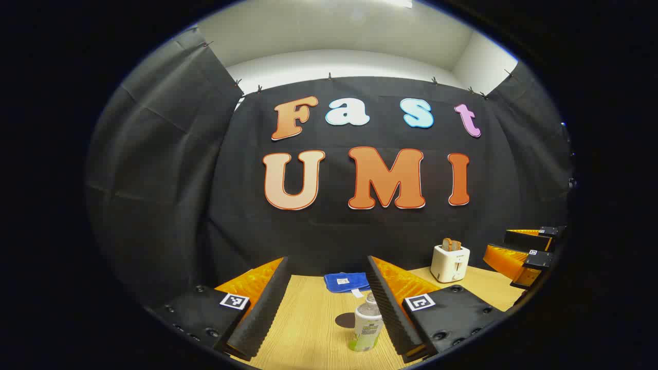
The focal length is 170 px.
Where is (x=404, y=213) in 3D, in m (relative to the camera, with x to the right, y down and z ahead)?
(0.338, 0.130, 0.674)

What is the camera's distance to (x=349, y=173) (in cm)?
70.5

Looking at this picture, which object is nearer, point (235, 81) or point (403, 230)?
point (403, 230)

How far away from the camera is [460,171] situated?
0.670 meters

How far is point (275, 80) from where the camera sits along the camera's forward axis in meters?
1.091

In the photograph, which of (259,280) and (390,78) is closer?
(259,280)

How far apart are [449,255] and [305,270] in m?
0.627

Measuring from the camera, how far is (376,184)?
2.246 feet

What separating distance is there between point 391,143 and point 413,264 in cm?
69.4

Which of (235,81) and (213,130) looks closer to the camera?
(213,130)

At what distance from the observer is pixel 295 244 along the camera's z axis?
26.65 inches

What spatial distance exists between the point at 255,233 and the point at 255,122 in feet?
2.464

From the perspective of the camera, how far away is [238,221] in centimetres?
70.3

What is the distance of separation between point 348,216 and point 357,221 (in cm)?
4.2

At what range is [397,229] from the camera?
2.205ft

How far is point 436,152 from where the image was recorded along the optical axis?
0.693 metres

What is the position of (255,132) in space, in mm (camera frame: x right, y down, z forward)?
(-440, -374, 864)

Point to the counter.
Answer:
(308, 329)
